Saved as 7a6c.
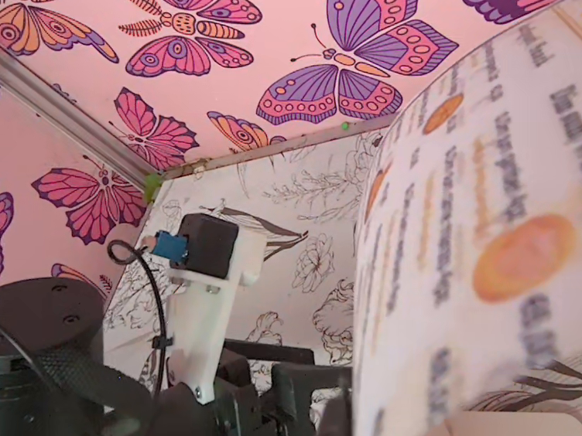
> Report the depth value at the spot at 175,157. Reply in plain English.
Estimated at 90.0 centimeters.
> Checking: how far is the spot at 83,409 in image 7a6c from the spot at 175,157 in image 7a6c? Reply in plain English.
They're about 68.3 centimeters apart.
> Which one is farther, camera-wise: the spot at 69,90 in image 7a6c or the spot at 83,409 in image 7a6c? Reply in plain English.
The spot at 69,90 in image 7a6c is the more distant one.
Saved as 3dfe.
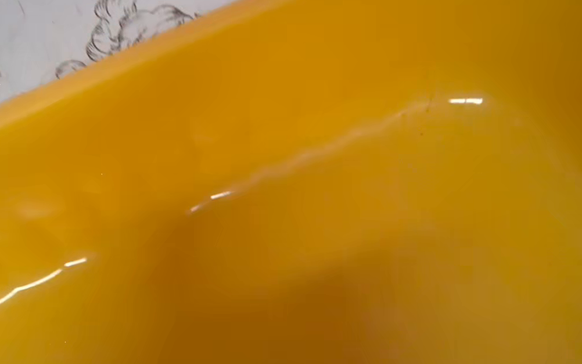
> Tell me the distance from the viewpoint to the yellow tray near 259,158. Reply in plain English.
It's roughly 16.2 centimeters from the lens.
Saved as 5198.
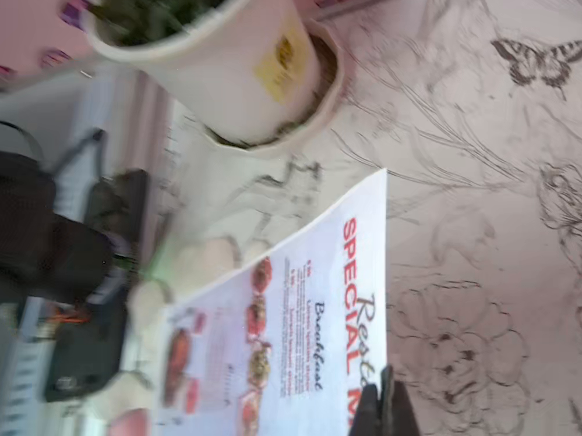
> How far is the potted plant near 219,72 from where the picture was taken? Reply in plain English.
About 32.0 centimeters.
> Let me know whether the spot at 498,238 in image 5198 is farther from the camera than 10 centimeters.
Yes
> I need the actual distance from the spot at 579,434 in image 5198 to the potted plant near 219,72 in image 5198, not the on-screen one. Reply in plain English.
About 34.1 centimeters.
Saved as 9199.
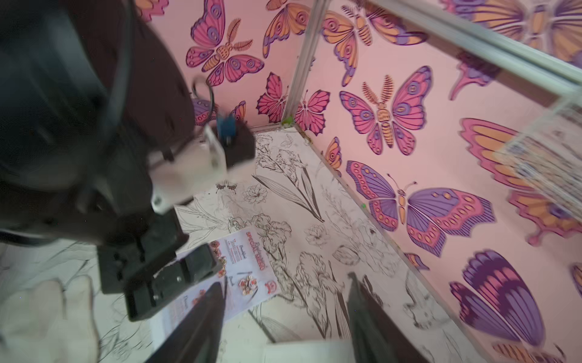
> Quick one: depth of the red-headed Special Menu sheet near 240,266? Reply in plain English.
It's 40.0 centimeters away.
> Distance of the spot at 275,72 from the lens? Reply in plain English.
I'd estimate 64.3 centimeters.
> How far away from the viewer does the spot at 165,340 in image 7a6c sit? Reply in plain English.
Its depth is about 30.9 centimeters.
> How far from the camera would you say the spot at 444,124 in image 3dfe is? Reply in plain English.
I'd estimate 18.3 centimeters.
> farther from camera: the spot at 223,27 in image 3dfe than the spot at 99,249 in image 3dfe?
No
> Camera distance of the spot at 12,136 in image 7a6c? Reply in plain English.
Looks like 80.4 centimeters.
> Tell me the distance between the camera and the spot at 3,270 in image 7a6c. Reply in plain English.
78.9 centimeters, roughly.
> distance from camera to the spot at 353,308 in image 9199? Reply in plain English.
It's roughly 9.1 centimeters from the lens.
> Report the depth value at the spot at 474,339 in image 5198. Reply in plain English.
26.2 centimeters, roughly.
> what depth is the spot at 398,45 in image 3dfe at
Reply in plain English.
About 15.8 centimeters.
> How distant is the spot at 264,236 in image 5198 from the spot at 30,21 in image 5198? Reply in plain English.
Approximately 43.9 centimeters.
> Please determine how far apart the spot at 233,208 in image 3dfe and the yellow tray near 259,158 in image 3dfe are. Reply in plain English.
It's about 2.2 centimeters.
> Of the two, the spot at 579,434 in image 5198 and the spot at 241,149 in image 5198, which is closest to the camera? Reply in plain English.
Should be the spot at 579,434 in image 5198.
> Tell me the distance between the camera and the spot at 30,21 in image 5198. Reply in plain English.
It's about 57.0 centimeters away.
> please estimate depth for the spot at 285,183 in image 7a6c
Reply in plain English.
Maybe 70.3 centimeters.
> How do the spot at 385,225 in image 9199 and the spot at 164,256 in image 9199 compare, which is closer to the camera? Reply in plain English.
The spot at 164,256 in image 9199 is the nearer one.
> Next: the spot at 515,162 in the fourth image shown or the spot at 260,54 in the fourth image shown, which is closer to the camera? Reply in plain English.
It looks like the spot at 515,162 in the fourth image shown is nearer.
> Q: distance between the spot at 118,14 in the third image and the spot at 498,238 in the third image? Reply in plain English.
I'd say 32.9 centimeters.
